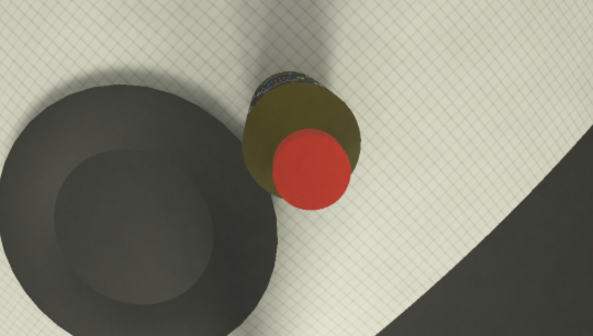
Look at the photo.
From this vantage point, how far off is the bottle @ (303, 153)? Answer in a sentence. Along the camera's viewing axis, the bottle @ (303, 153) is 7.1 inches out.
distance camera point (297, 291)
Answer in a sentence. The distance from the camera to point (297, 291) is 15.3 inches.
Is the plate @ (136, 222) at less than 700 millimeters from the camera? yes
